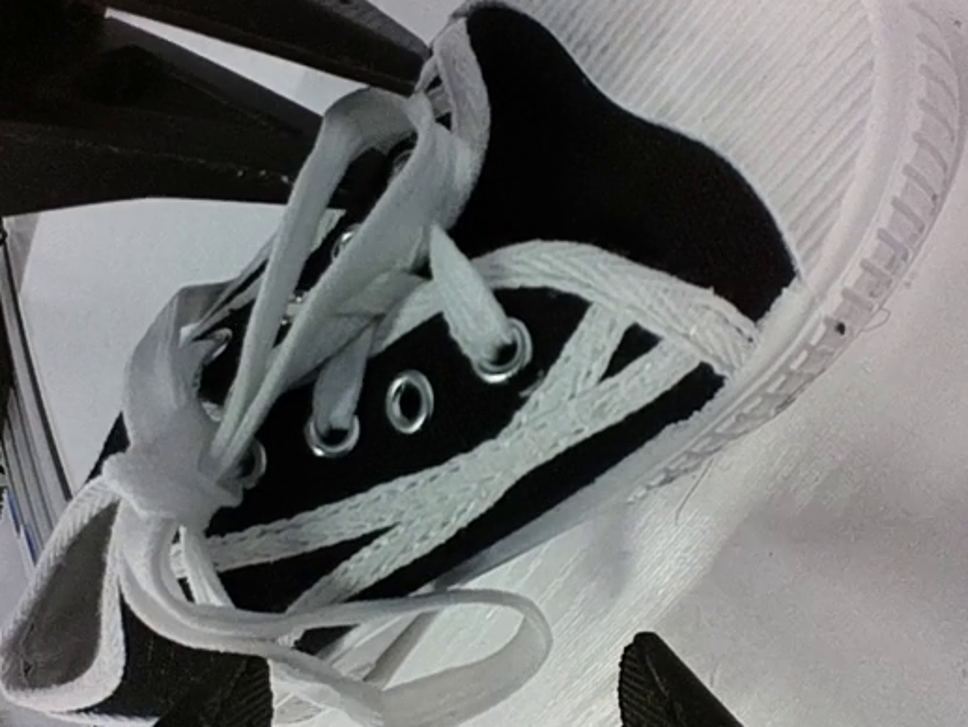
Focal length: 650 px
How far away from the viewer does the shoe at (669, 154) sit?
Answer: Maybe 7.6 cm.
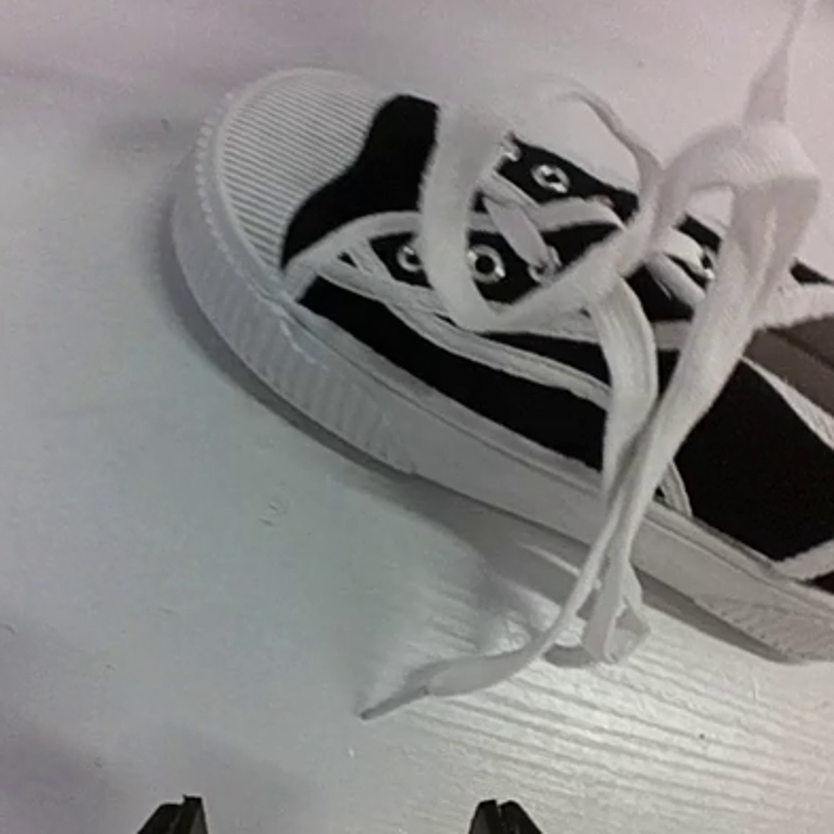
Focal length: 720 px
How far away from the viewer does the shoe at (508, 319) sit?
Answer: Maybe 14.4 cm.
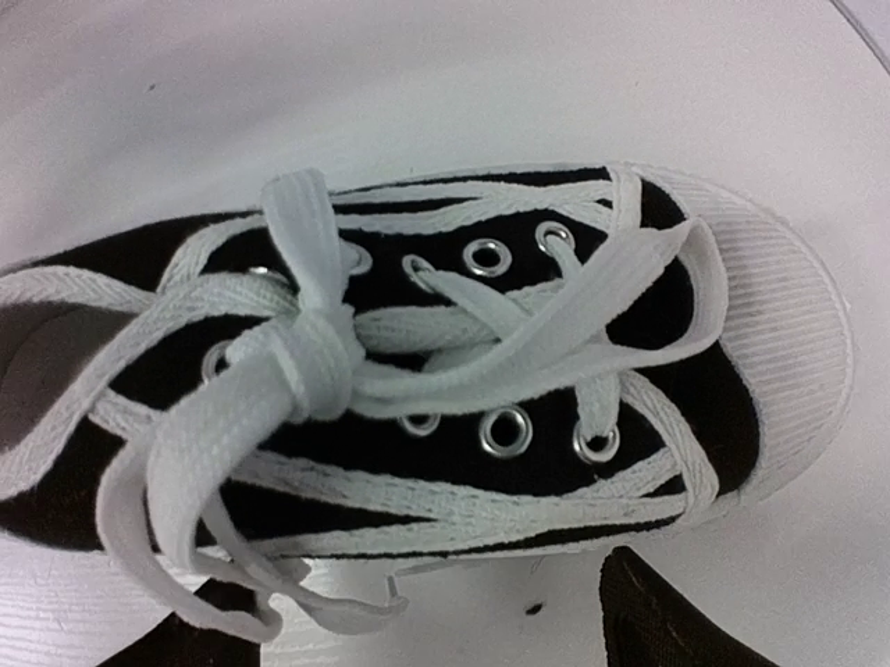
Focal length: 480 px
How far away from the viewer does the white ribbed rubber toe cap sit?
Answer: Maybe 9.2 cm.
